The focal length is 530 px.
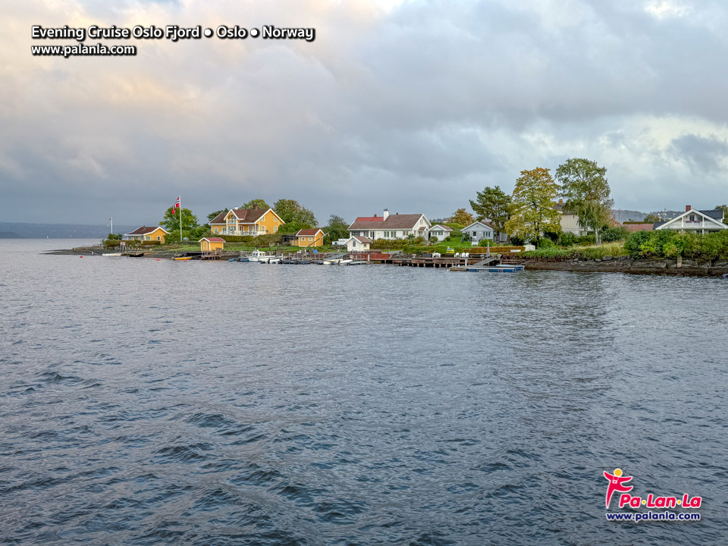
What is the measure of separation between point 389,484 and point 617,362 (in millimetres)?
15070

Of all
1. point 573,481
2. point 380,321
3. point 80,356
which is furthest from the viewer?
point 380,321

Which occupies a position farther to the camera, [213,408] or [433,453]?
[213,408]

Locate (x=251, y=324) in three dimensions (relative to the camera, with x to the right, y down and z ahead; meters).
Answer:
(-7.07, 3.21, 33.00)

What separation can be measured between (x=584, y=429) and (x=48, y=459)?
1463 cm

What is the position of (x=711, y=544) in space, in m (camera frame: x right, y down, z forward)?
(6.66, 5.19, 10.07)

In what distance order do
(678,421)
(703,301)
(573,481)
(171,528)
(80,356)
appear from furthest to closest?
(703,301) > (80,356) > (678,421) > (573,481) > (171,528)

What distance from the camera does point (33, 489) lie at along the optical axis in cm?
1200

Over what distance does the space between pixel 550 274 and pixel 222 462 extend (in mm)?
62647

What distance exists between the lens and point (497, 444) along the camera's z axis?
14.4m

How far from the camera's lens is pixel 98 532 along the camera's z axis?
34.2 ft

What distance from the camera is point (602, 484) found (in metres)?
12.3

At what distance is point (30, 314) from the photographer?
119 ft

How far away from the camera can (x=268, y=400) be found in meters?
18.0

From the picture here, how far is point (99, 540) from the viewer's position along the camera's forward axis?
1017 centimetres

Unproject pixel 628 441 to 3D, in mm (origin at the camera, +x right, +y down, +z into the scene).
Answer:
(7289, 4654, 14500)

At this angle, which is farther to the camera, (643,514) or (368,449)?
(368,449)

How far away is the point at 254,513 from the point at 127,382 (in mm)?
10957

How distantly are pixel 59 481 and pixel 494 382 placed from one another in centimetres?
1432

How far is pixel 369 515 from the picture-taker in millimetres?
11086

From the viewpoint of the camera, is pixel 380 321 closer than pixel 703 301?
Yes

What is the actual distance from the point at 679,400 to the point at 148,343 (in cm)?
2357

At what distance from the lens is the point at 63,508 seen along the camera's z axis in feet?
36.9
